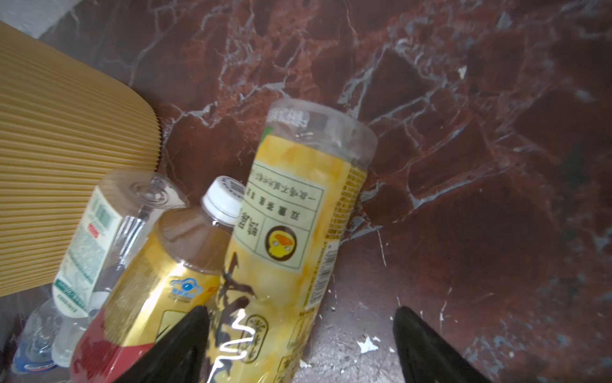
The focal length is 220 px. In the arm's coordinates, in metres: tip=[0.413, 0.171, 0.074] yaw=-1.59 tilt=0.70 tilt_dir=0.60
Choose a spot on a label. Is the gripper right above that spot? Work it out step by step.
Label: at (92, 241)
Going straight down, the gripper lands at: (310, 302)
Offset right in the image ≈ -0.173 m
Offset up in the image ≈ 0.023 m
Image right, in the arm's axes = (cos(yaw), sin(yaw)) = (cos(-1.59), sin(-1.59)) = (-0.019, -1.000)
Image up, in the arm's axes = (-sin(yaw), cos(yaw)) = (1.000, -0.019)
Move = offset right × image right + offset up × image up = -0.173 × (-0.019, -1.000) + 0.023 × (1.000, -0.019) = (0.026, 0.173) m
Goal = tip + move = (0.413, 0.171) + (0.026, 0.173) = (0.439, 0.344) m
Length of the move = √(0.026² + 0.173²) = 0.175 m
Lined up (within 0.02 m)? 0.175 ≥ 0.02, so no
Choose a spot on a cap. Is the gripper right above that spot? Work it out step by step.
Cap: at (222, 200)
Going straight down, the gripper lands at: (310, 302)
Offset right in the image ≈ -0.061 m
Offset up in the image ≈ 0.051 m
Image right, in the arm's axes = (cos(yaw), sin(yaw)) = (cos(-1.59), sin(-1.59)) = (-0.019, -1.000)
Image up, in the arm's axes = (-sin(yaw), cos(yaw)) = (1.000, -0.019)
Move = offset right × image right + offset up × image up = -0.061 × (-0.019, -1.000) + 0.051 × (1.000, -0.019) = (0.052, 0.060) m
Goal = tip + move = (0.413, 0.171) + (0.052, 0.060) = (0.465, 0.231) m
Length of the move = √(0.052² + 0.060²) = 0.079 m
Lined up (within 0.02 m)? 0.079 ≥ 0.02, so no
